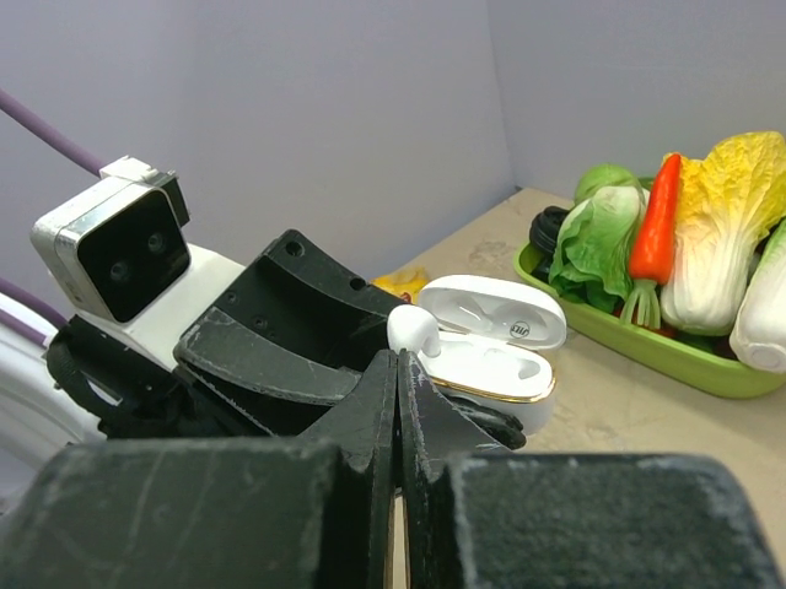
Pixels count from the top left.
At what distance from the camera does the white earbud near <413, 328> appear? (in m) 0.156 m
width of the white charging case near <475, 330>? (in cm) 5.3 cm
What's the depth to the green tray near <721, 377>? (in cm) 46.6 cm
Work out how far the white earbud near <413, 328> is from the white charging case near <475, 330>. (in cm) 2.8 cm
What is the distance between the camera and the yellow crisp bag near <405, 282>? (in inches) 30.7 in
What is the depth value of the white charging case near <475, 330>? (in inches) 6.8 in
